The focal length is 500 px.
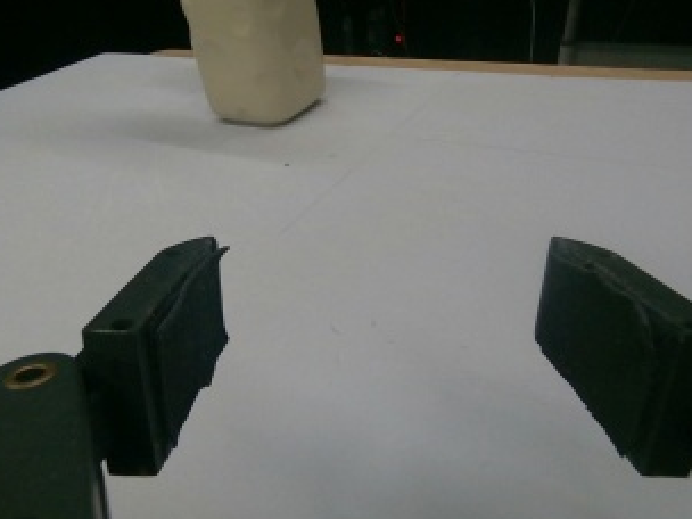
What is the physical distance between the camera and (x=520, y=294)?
0.206 metres

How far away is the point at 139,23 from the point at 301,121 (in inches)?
33.82

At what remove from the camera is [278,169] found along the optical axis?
1.051 feet

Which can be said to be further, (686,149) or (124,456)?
(686,149)

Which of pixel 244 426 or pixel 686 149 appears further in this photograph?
pixel 686 149

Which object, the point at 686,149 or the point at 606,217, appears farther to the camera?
the point at 686,149

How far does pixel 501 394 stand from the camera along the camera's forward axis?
16.8 cm

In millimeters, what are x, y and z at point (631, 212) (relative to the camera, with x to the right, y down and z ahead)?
(140, -23, 243)

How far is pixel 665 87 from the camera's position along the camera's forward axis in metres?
0.357

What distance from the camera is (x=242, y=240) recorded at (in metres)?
0.257

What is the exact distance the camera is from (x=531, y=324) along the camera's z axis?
19.1 centimetres

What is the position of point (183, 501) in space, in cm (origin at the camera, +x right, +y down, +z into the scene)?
(-4.9, 7.3, 14.8)

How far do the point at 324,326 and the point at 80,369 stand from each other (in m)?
0.135

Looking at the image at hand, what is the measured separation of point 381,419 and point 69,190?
27.7 centimetres

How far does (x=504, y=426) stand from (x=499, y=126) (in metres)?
0.235

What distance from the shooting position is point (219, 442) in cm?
16.3

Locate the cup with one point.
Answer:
(253, 51)

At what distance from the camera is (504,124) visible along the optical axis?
338 mm
